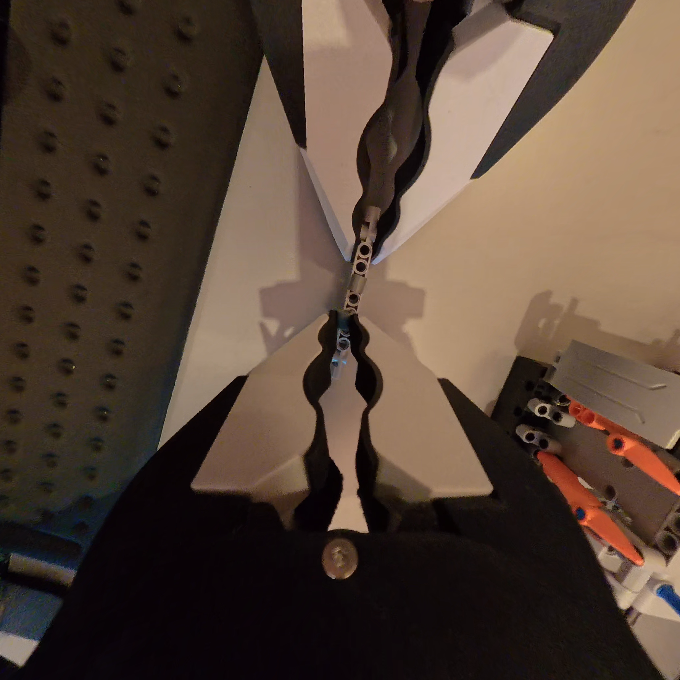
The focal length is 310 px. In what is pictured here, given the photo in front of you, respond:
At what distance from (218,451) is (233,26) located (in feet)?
0.575

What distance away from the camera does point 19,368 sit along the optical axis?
0.566 feet

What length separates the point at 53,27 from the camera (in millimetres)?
134

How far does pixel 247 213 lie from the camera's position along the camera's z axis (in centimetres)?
17.0

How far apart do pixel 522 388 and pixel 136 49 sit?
24.6 cm

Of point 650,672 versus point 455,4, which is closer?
point 650,672

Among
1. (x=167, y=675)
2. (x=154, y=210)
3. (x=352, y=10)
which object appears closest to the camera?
(x=167, y=675)

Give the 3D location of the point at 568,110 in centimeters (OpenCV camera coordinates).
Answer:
(11.4, -11.3, 15.4)

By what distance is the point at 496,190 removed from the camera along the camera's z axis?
16.4 cm

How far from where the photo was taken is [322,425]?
7.8cm

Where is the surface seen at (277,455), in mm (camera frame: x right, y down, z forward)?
(-14, 27, 70)

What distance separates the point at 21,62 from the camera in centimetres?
13.8

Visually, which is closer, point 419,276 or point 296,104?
point 296,104

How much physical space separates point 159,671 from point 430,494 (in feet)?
0.160

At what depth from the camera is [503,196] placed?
6.47 inches

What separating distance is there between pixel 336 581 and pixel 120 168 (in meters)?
0.186

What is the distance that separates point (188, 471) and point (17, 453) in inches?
8.05

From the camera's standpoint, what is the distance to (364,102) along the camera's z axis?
9.5 cm

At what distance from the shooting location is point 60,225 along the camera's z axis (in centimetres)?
15.4

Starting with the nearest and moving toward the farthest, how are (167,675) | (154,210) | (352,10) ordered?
(167,675) → (352,10) → (154,210)

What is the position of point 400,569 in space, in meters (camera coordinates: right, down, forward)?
(0.010, 0.036, 0.047)
